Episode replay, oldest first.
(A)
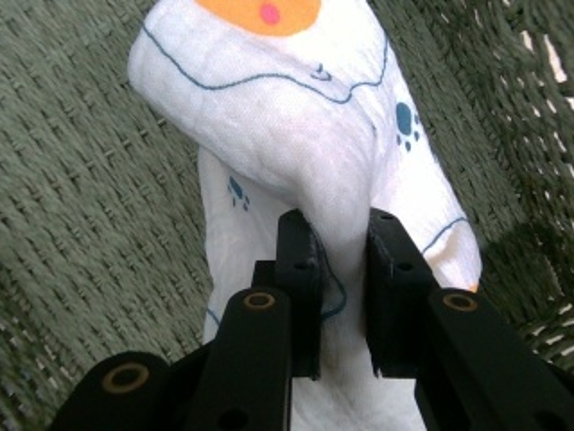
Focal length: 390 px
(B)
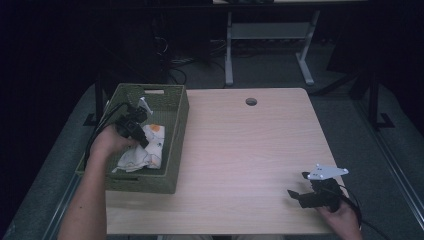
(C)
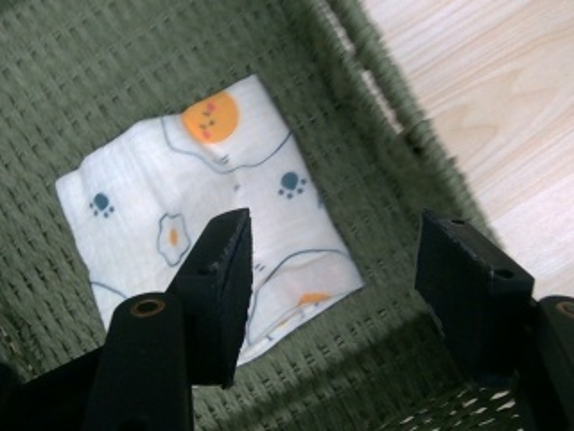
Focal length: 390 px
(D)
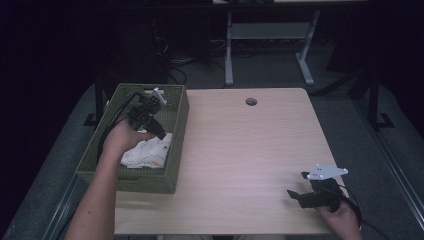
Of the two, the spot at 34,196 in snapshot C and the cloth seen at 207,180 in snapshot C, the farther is the spot at 34,196 in snapshot C.
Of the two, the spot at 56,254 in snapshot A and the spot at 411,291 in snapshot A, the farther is the spot at 56,254 in snapshot A.
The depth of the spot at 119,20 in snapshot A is 18.8 cm.
